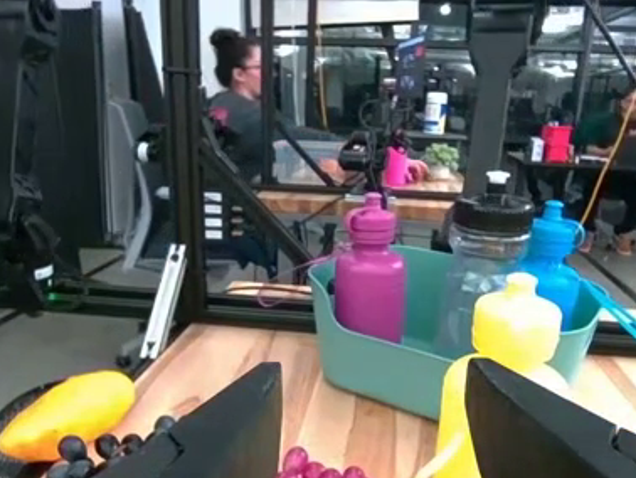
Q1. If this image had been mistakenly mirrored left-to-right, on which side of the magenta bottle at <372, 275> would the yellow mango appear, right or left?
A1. Right.

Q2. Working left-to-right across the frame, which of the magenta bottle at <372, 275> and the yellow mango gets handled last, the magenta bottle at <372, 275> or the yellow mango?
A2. The magenta bottle.

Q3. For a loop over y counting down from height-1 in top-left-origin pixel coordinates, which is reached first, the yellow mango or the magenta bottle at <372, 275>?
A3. The yellow mango.

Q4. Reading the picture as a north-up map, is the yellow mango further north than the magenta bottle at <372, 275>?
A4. No.

